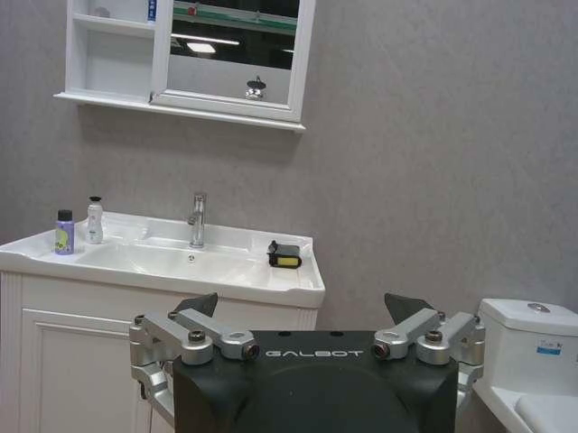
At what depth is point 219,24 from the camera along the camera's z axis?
1063mm

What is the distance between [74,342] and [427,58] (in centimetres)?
135.0

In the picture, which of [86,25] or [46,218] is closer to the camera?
[86,25]

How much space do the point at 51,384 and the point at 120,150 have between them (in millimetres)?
747

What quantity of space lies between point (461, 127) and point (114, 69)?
1.215 meters

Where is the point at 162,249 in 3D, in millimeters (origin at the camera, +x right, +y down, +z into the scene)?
(-409, 101, 1155)

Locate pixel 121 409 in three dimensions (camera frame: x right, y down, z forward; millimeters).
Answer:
(-420, 490, 882)

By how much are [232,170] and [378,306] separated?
2.473ft

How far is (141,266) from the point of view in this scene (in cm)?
112.7

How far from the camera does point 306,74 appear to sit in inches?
46.29

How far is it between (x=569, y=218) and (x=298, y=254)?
40.43 inches

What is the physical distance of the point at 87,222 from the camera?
116.8cm

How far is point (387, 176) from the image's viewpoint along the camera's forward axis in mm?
1245

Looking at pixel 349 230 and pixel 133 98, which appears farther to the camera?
pixel 349 230

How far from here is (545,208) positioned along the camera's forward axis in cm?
126.8

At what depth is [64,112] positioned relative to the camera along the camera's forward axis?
3.903 ft

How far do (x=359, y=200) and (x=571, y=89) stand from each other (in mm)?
815

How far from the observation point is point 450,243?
1.293 m

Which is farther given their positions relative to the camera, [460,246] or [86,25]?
[460,246]

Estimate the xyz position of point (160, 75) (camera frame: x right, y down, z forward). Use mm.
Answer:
(-385, -445, 1068)

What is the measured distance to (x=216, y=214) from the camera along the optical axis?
126.2cm
